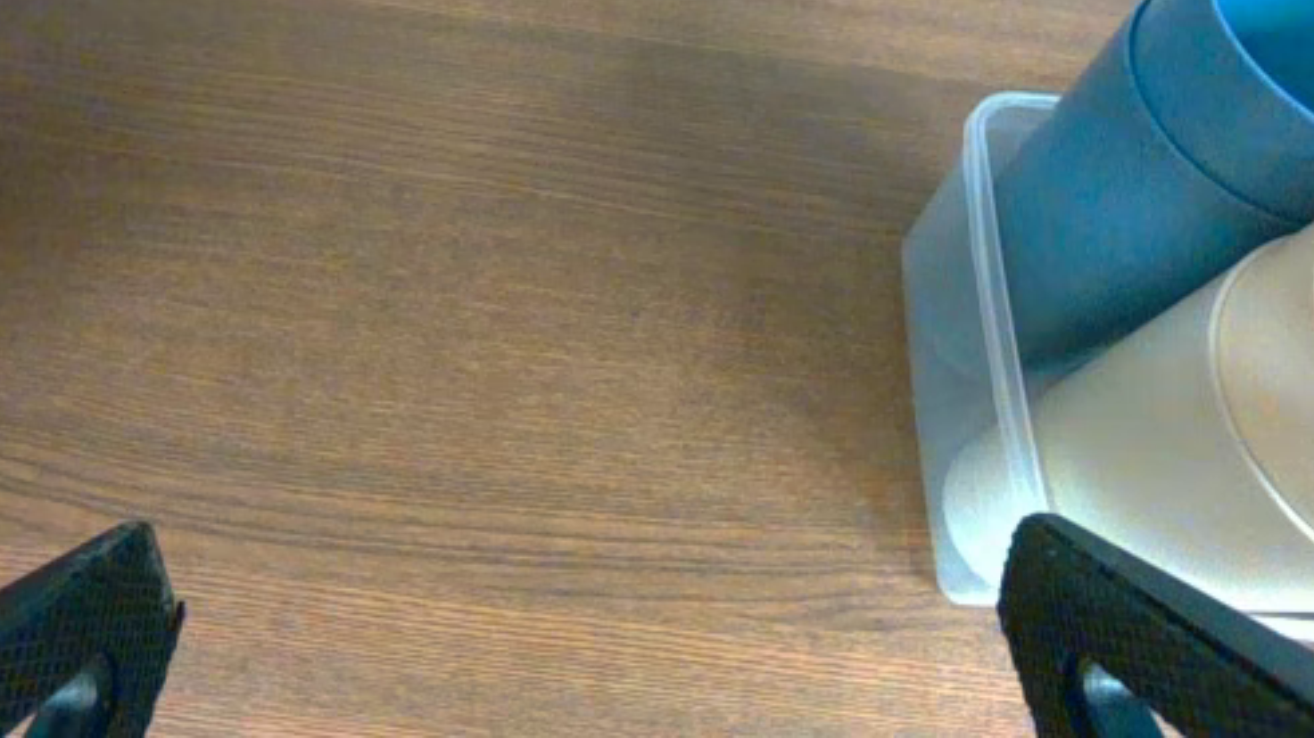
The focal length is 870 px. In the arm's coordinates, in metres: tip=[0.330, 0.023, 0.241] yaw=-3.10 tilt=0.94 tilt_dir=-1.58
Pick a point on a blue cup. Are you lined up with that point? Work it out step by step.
Blue cup: at (1293, 30)
Where the gripper would land if lowered vertically: (547, 667)
Error right in the picture ~ 0.213 m
Error up in the picture ~ 0.166 m
Picture right, in the arm's axes = (cos(yaw), sin(yaw)) = (cos(-3.10), sin(-3.10)) = (-0.999, -0.042)
Picture up, in the arm's axes = (-sin(yaw), cos(yaw)) = (0.042, -0.999)
Move = error right * picture right + error up * picture up = 0.213 * (-0.999, -0.042) + 0.166 * (0.042, -0.999) = (-0.206, -0.175) m
Goal = tip + move = (0.330, 0.023) + (-0.206, -0.175) = (0.124, -0.152) m
Length of the move = sqrt((-0.206)**2 + (-0.175)**2) = 0.270 m
Lined up (within 0.02 m)? 0.270 >= 0.02, so no
